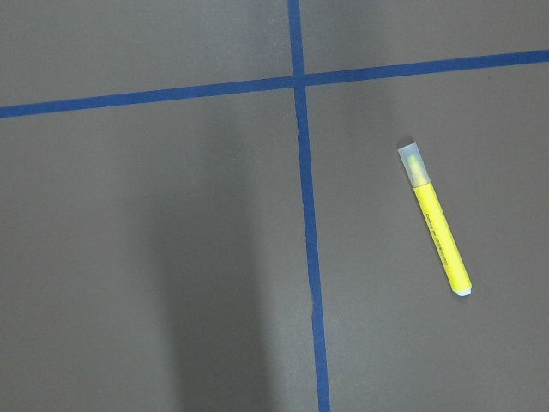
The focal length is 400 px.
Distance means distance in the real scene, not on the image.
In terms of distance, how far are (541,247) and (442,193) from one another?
9.5cm

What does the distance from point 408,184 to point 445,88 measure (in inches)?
3.41

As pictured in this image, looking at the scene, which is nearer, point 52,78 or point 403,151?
point 403,151

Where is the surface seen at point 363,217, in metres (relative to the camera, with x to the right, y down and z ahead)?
(0.077, 0.011, 0.346)

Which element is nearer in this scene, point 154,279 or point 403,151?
point 403,151

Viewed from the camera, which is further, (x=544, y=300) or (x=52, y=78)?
(x=52, y=78)

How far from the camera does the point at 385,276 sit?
1.135 ft

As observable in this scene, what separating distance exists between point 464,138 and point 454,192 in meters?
0.047

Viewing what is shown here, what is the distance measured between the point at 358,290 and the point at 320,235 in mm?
59

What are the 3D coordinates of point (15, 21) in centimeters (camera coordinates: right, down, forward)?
(-24.0, -16.9, 36.4)

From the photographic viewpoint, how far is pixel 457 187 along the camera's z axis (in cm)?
33.9

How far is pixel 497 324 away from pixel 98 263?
35.9cm

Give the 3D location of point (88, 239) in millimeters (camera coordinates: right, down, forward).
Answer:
(-171, 32, 365)

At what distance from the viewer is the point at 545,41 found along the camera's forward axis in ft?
1.085

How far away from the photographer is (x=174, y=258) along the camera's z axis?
0.359 m

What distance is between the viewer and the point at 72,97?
1.187ft

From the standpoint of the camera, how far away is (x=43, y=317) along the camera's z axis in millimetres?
370

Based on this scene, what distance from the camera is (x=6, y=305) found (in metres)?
0.373

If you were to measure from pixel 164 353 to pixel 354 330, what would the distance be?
0.572 ft

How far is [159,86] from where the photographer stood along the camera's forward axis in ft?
1.167

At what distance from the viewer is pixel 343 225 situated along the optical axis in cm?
34.7
